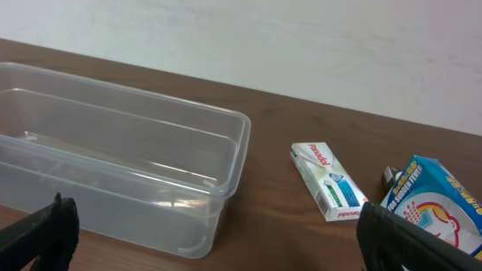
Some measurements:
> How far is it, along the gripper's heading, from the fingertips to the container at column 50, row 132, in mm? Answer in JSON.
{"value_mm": 262}
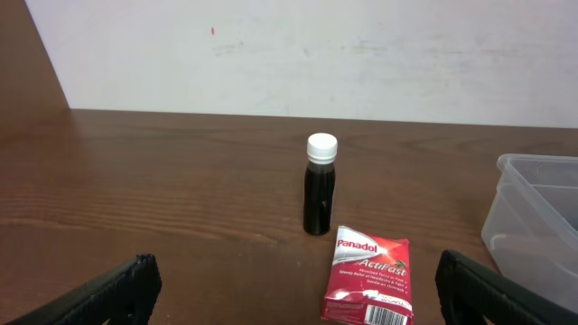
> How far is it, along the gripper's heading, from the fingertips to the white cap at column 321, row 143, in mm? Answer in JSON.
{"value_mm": 196}
